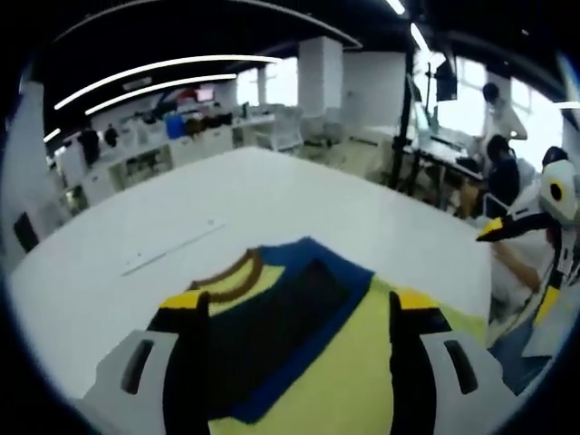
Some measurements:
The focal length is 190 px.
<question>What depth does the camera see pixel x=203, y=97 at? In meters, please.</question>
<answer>3.77 m, roughly.</answer>
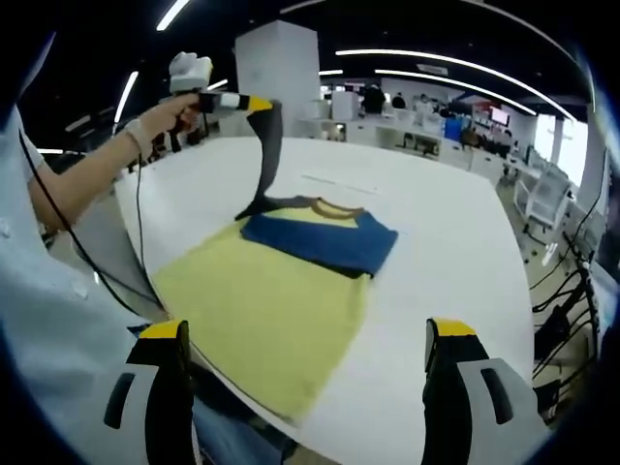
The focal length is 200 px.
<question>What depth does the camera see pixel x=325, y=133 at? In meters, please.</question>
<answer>3.26 m, roughly.</answer>
